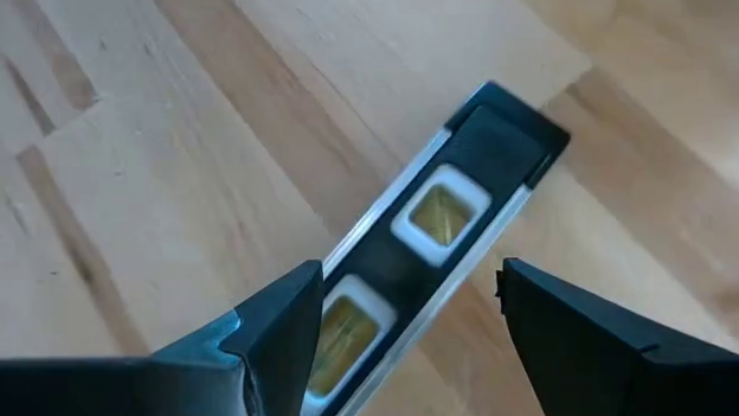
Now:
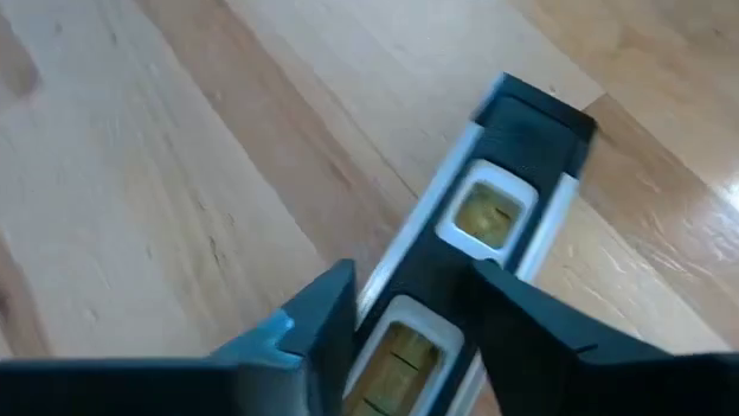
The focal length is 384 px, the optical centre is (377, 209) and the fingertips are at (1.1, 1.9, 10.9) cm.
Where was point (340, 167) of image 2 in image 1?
[341, 151]
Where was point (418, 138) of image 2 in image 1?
[412, 122]
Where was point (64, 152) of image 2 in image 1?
[120, 154]
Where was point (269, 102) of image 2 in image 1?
[279, 97]
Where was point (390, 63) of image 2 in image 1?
[388, 60]
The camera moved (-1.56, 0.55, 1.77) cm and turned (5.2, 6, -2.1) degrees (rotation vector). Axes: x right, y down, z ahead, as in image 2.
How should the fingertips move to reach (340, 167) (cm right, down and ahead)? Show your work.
Match in image 1: (341, 151)
Lens distortion: small
Without the rotation = (341, 151) rotated by (-5.2, -6, 2.1) degrees = (302, 184)
Shift in x = 302 - 340 = -38 px
Pixels from centre = 302 - 377 = -75 px
Depth = (focal length * move right - pixels from centre * move ahead) / shift = (384 * (-1.56) - (-75) * 1.77) / (-38) = (-599.04 - (-132.75)) / (-38) = -466.29 / (-38) = 12.3 cm
Right of the camera = (x - centre x) * depth / focal length = (340 - 377) * 12.3 / 384 = -1.2 cm
Down from the camera = (y - centre y) * depth / focal length = (167 - 209) * 12.3 / 384 = -1.3 cm
Offset = (right, down, depth) - fingertips = (-1.2, -1.3, 12.3) - (1.1, 1.9, 10.9) = (-2.3, -3.2, 1.4) cm
Is that point where the fingertips would close? no
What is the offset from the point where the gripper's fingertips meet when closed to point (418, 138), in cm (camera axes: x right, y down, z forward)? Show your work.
Match in image 1: (412, 122)
Lens distortion: small
Without the rotation = (412, 122) rotated by (-5.2, -6, 2.1) degrees = (374, 159)
Shift in x = 374 - 418 = -44 px
Pixels from centre = 374 - 377 = -3 px
Depth = (focal length * move right - pixels from centre * move ahead) / shift = (384 * (-1.56) - (-3) * 1.77) / (-44) = (-599.04 - (-5.31)) / (-44) = -593.73 / (-44) = 13.5 cm
Right of the camera = (x - centre x) * depth / focal length = (418 - 377) * 13.5 / 384 = 1.4 cm
Down from the camera = (y - centre y) * depth / focal length = (138 - 209) * 13.5 / 384 = -2.5 cm
Offset = (right, down, depth) - fingertips = (1.4, -2.5, 13.5) - (1.1, 1.9, 10.9) = (0.3, -4.4, 2.6) cm
Is that point where the fingertips would close? no
